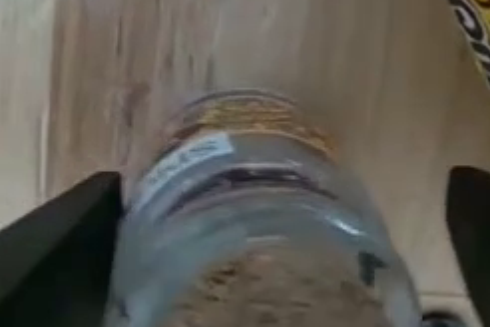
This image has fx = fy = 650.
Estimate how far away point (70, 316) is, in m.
0.081
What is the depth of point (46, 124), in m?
0.123
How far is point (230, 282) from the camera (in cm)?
7.4
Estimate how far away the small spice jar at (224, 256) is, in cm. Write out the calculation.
Real size: about 3.7 cm
Endpoints: (115, 262), (394, 248)
Size in the image = sqrt((394 - 115)^2 + (262 - 248)^2) = 279 px
Depth = focal length * real size / size in the image = 650 * 3.7 / 279 = 8.6 cm
